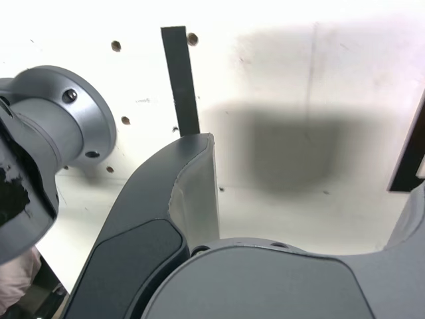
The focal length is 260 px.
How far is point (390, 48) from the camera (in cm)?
17.3
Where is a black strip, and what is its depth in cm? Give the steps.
Location: (181, 80)
Endpoints: (170, 82), (192, 78)
Span in pixels = √((192 - 170)² + (82 - 78)²) = 22 px
Actual span ≈ 1.9 cm
Depth = focal length × actual span / span in pixels = 260 × 1.9 / 22 = 22.5 cm
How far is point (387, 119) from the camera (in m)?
0.20
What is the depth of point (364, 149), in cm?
21.7
